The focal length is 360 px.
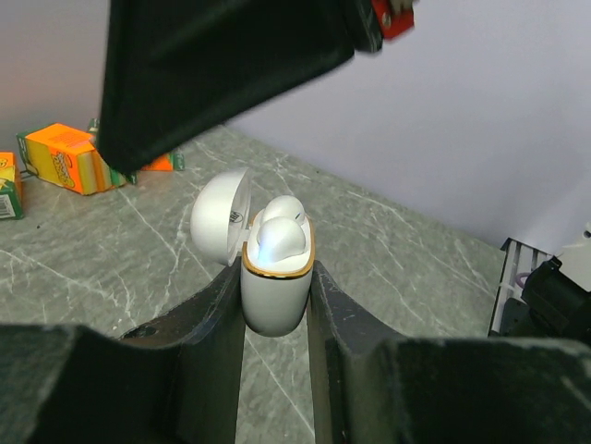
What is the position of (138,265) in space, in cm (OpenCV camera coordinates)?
(-20.5, 5.4, 47.3)

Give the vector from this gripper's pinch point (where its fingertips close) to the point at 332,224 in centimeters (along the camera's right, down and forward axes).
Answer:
(7.3, -1.8, 48.1)

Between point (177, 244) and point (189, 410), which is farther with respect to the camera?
point (177, 244)

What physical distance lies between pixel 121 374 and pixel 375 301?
0.477 meters

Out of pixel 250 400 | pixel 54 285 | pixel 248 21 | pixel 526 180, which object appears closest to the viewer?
pixel 248 21

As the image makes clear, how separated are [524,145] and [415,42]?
0.850 feet

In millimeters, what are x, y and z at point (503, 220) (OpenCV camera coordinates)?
(395, -7, 677)

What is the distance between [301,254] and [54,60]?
668mm

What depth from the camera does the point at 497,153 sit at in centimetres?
63.4

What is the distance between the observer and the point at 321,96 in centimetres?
77.0

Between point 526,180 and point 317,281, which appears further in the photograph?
point 526,180

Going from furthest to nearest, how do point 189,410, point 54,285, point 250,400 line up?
point 54,285
point 250,400
point 189,410

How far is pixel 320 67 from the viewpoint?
0.094 metres

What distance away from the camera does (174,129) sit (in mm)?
106

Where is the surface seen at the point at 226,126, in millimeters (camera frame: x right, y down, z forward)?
(-168, -243, 898)

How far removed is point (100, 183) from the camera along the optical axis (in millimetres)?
577

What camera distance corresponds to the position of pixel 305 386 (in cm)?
37.6

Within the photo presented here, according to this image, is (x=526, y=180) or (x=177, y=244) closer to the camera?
(x=177, y=244)

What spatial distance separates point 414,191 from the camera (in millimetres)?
747

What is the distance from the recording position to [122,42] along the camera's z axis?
0.092 meters

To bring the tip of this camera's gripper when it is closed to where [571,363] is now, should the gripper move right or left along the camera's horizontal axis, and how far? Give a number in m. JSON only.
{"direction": "right", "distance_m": 0.031}

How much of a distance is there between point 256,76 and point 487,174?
2.186 ft

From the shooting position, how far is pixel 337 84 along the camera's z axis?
29.11 inches

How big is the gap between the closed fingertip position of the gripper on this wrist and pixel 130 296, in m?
0.346

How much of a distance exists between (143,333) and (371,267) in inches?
19.78

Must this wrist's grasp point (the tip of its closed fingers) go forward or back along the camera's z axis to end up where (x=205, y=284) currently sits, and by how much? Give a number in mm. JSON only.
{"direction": "forward", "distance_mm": 318}

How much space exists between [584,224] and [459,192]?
20.4cm
